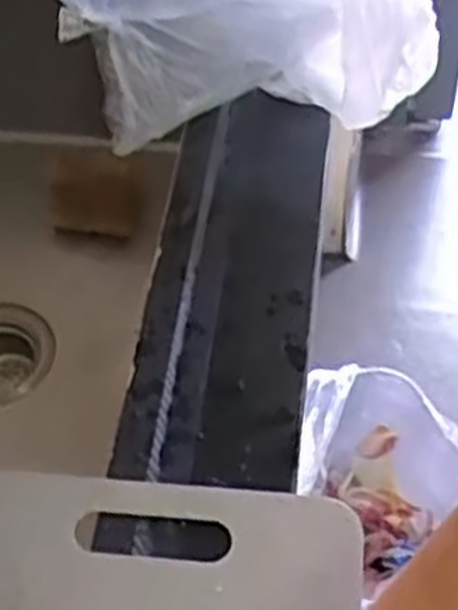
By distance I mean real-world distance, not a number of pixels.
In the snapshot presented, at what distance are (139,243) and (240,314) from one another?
0.912 ft

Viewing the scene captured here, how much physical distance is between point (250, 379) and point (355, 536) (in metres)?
0.124

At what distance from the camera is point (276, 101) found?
0.737 m

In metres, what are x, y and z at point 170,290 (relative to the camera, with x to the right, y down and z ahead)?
(-0.039, -0.009, 0.641)

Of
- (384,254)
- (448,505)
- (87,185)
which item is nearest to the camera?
(448,505)

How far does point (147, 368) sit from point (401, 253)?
108.3 cm

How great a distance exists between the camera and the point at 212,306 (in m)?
0.627

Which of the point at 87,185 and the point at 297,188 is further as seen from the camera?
the point at 87,185

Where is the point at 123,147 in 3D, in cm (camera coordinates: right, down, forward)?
(-8.1, -12.1, 75.7)

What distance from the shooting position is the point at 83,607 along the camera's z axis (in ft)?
1.703

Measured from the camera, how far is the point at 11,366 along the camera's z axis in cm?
88.0

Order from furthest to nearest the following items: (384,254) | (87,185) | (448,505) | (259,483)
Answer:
(384,254) > (87,185) > (448,505) > (259,483)

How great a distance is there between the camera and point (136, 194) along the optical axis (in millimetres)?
893

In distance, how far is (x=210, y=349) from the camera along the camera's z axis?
59.7cm

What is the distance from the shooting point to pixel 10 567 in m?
0.525

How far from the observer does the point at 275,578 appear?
0.513m

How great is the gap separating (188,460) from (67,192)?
397 millimetres

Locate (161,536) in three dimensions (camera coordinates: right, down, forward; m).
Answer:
(-0.038, 0.130, 0.541)

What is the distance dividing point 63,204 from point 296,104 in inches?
10.54

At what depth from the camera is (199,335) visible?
61.4 centimetres

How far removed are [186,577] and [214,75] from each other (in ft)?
1.242

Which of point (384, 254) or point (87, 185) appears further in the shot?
point (384, 254)

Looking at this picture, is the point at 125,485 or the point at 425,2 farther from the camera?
the point at 425,2
